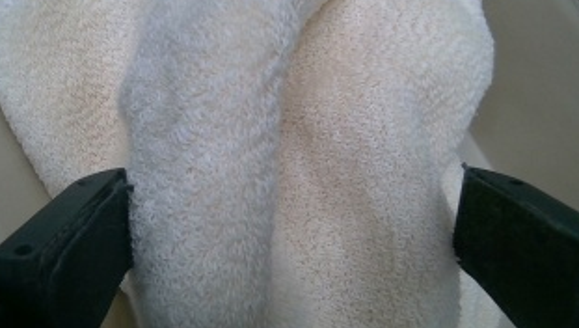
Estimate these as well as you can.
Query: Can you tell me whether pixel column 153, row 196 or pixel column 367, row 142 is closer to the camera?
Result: Pixel column 153, row 196.
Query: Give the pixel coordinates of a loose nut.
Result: I'd need a view that shows the loose nut, and this one doesn't.
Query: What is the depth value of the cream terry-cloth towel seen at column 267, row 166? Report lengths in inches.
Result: 3.2 inches.
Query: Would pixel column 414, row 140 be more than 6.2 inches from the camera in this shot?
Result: No.
